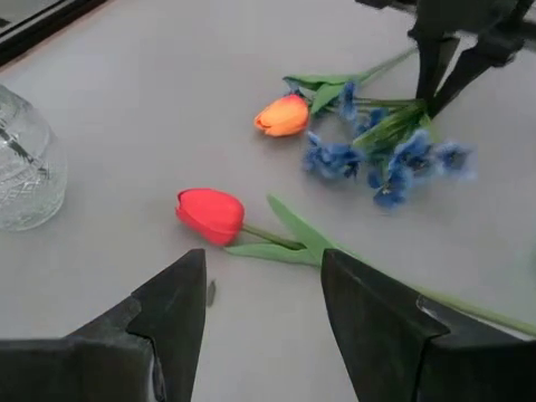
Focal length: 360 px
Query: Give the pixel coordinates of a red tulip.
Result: 209,214
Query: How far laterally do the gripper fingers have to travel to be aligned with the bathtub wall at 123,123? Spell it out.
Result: Bathtub wall not visible.
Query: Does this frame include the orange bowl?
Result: No.
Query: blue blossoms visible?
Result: Yes.
